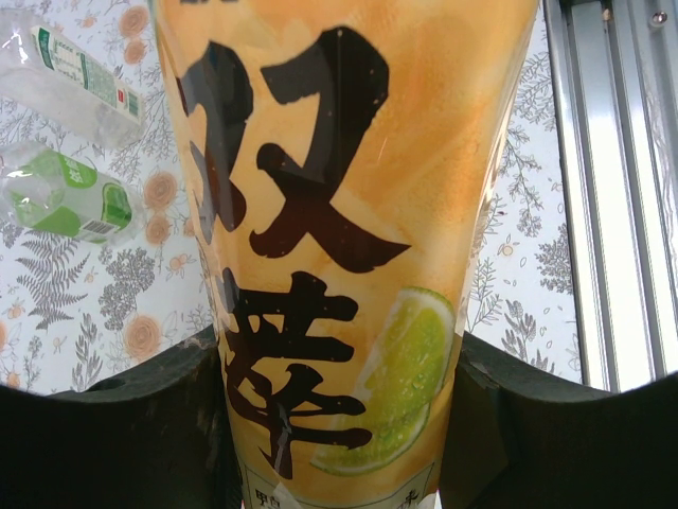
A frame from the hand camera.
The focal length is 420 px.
(1) Do you think the spot at <108, 38> or the spot at <195, 173> is closer to the camera?
Solution: That would be the spot at <195, 173>.
(2) What's the camera depth reading for the spot at <36, 33>, in cm?
Solution: 33.1 cm.
(3) How far away from the viewer does the spot at <111, 205> sit, in cm?
Solution: 37.5 cm from the camera.
(4) Estimate depth: the spot at <71, 260>. Measure in cm.
Solution: 43.8 cm or so.
(5) Is the distance from the camera to the spot at <74, 99> greater than the distance to the spot at <174, 363>? Reply YES or NO.
Solution: YES
(6) Calculate the distance from the spot at <36, 33> to the spot at <108, 38>. Measure in cm.
Solution: Roughly 16.9 cm in a straight line.
